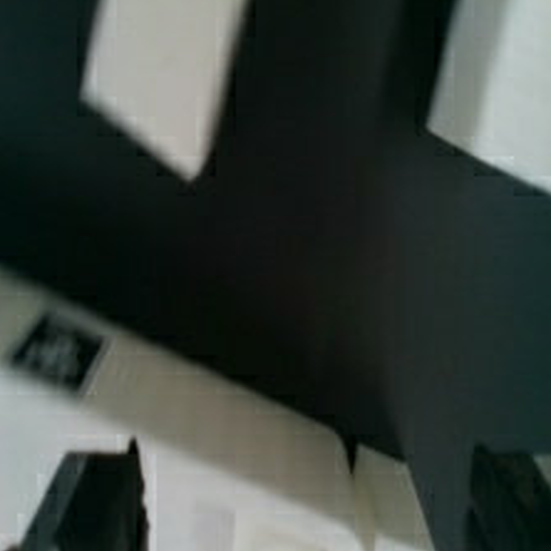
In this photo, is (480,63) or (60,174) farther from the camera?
(60,174)

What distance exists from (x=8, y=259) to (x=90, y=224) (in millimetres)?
30

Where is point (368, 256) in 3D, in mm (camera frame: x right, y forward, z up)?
(34, 141, 4)

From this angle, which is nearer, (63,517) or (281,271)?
(63,517)

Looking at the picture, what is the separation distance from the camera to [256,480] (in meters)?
0.124

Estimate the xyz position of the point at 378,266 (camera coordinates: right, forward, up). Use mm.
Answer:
(37, 142, 2)

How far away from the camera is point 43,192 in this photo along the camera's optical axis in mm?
134

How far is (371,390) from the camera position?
15.0 centimetres

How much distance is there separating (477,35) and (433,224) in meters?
0.039

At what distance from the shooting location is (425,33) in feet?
0.419

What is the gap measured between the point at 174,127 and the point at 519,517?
0.295 feet

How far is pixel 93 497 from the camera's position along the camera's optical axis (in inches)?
2.83

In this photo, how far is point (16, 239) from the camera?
0.137 metres

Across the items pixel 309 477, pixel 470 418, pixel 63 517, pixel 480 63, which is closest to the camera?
pixel 63 517

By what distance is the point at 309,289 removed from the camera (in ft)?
0.468

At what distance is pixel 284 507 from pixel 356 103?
78 mm

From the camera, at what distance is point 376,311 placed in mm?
145

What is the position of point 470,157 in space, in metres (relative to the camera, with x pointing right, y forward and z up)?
(0.067, 0.135, 0.023)

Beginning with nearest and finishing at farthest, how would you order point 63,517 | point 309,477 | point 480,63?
point 63,517 < point 480,63 < point 309,477

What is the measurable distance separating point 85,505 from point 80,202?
0.081 metres

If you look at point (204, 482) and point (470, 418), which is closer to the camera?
point (204, 482)

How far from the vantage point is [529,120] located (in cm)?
10.3

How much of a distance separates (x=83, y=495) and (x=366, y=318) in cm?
10.1
